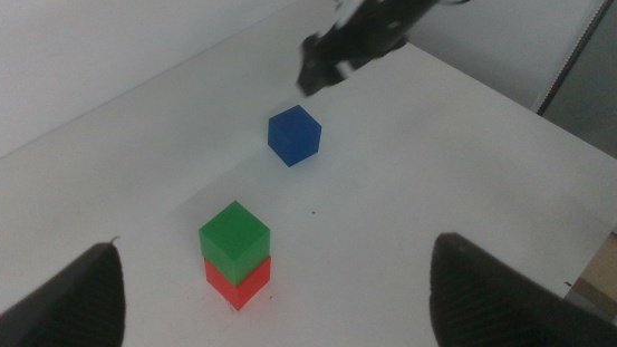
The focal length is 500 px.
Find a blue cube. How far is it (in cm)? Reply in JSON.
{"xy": [296, 129], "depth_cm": 65.7}
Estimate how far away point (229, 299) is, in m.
0.546
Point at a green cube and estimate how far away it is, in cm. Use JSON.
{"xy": [233, 234], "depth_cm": 47.8}
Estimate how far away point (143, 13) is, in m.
0.729
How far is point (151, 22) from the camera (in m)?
0.750
